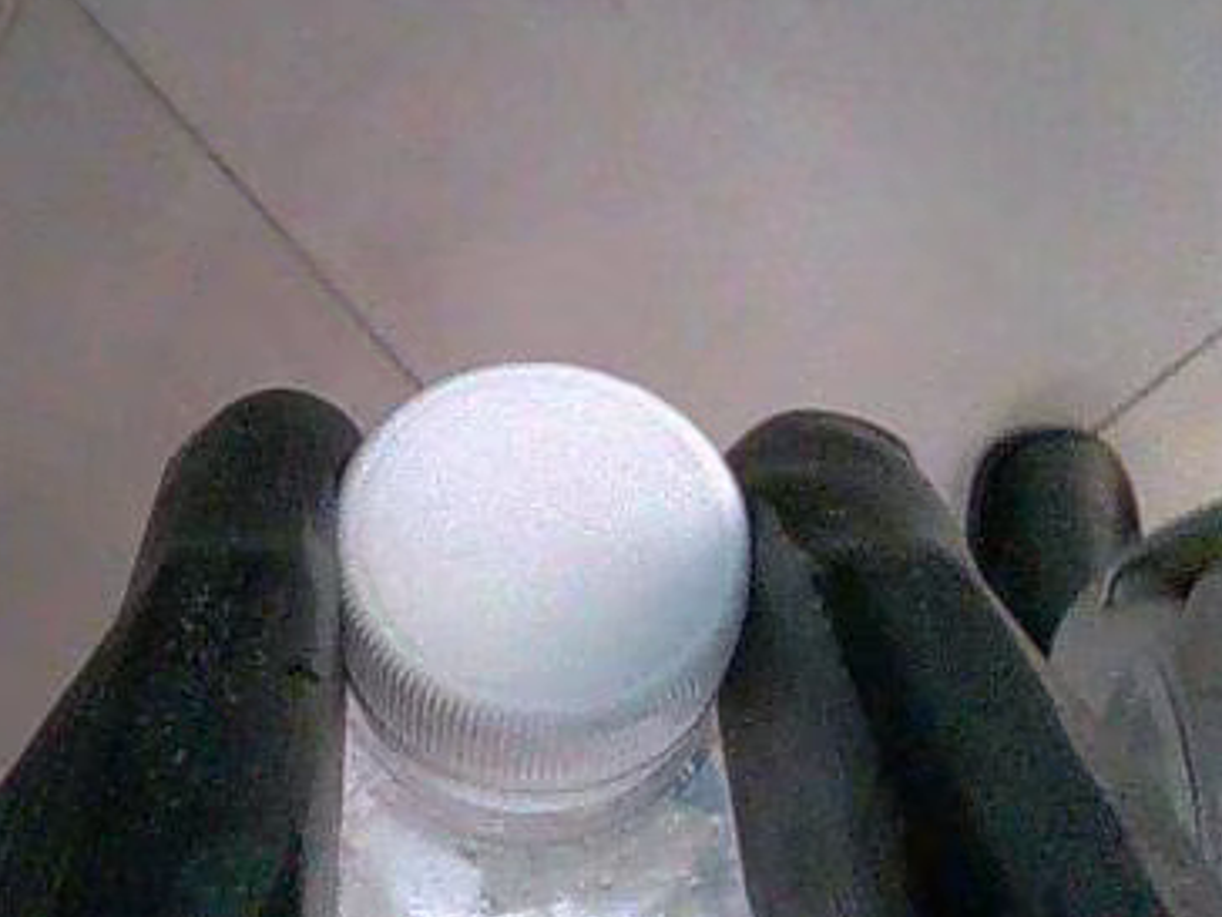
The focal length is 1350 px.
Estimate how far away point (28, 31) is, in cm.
69.7
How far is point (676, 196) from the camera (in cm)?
62.9
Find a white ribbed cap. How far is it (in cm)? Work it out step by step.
Pixel: (545, 535)
Opposite edges: (543, 367), (543, 791)
Apparent size = 791 − 367 = 424 px
Real size ≈ 2.8 cm
Depth = focal length × real size ÷ apparent size = 1350 × 2.8 ÷ 424 = 8.9 cm
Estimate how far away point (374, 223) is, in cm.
66.8
